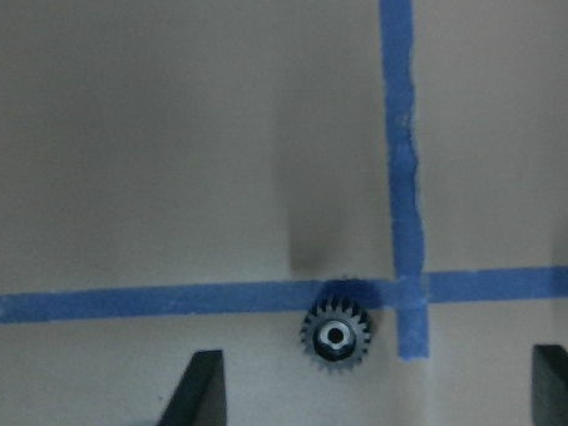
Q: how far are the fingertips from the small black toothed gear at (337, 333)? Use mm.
24

